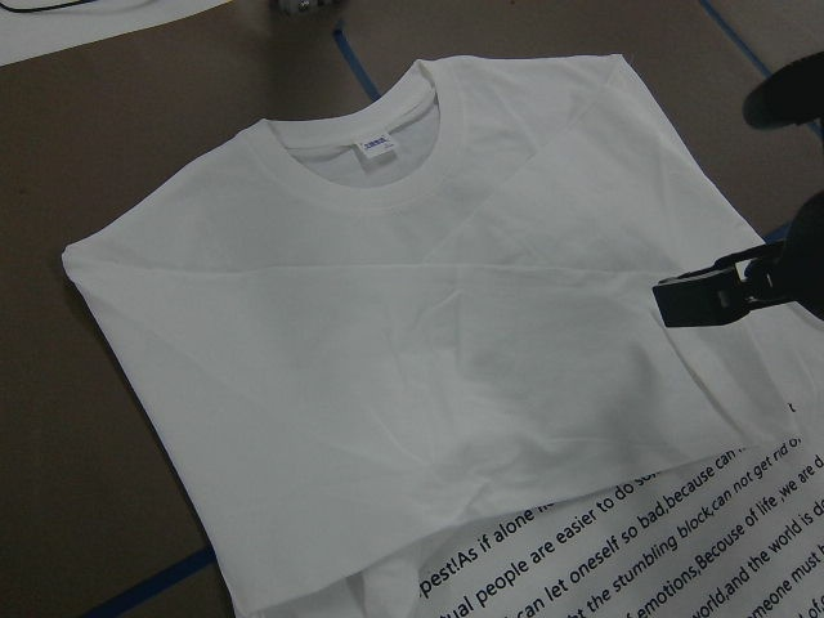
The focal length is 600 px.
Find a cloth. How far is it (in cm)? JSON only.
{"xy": [399, 346], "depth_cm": 42.2}
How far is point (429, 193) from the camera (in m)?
0.480
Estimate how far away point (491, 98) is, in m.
0.531
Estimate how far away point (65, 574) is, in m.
0.334
